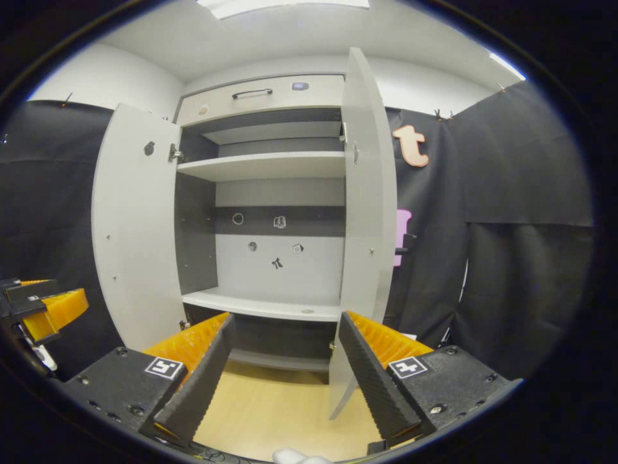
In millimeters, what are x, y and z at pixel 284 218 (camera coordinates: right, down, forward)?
(-98, -63, 817)

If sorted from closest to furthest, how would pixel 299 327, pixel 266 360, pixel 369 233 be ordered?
pixel 369 233 → pixel 266 360 → pixel 299 327

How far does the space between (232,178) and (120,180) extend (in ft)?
1.49

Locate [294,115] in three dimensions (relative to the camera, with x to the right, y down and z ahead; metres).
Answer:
(-0.030, -0.372, 0.495)

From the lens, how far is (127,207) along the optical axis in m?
0.32

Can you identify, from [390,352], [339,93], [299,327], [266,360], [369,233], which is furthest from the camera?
[299,327]

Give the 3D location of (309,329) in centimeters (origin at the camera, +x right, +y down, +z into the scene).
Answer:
(1.2, 47.2, 79.8)

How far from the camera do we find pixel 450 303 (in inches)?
37.67

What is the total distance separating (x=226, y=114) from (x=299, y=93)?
8.41 inches

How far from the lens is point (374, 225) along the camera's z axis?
23.1cm

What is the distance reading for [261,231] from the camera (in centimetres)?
82.7

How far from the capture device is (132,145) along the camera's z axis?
0.991 feet

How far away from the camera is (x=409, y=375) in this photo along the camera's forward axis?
2.33 inches

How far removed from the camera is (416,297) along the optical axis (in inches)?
38.81

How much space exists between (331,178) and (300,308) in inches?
21.38

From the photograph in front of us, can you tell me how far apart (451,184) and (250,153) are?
41.54 inches

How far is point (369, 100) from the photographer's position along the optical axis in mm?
190

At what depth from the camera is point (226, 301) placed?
59.4cm

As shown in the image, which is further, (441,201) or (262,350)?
(441,201)

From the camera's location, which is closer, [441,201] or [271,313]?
[271,313]

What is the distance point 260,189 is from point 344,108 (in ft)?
1.69

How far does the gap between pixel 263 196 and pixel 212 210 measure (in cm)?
22.9

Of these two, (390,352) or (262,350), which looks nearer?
(390,352)
